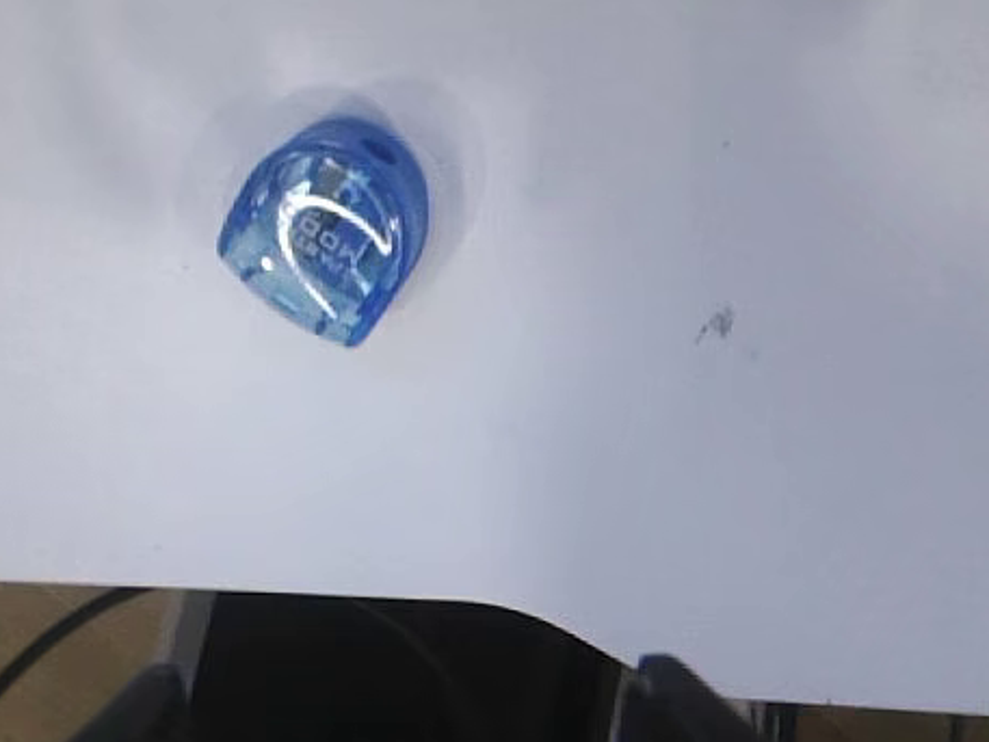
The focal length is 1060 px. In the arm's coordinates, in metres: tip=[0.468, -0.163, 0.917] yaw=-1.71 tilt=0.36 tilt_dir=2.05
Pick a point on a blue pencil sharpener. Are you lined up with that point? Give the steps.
Blue pencil sharpener: pixel (325, 228)
Where the gripper would land: (563, 256)
Error right in the picture ≈ -0.044 m
Error up in the picture ≈ 0.009 m
Picture right, in the arm's axes = (cos(yaw), sin(yaw)) = (cos(-1.71), sin(-1.71)) = (-0.139, -0.990)
Picture up, in the arm's axes = (-sin(yaw), cos(yaw)) = (0.990, -0.139)
Move = error right × picture right + error up × picture up = -0.044 × (-0.139, -0.990) + 0.009 × (0.990, -0.139) = (0.015, 0.042) m
Goal = tip + move = (0.468, -0.163) + (0.015, 0.042) = (0.483, -0.121) m
Distance to move = √(0.015² + 0.042²) = 0.045 m
Lined up (within 0.02 m)? 0.045 ≥ 0.02, so no
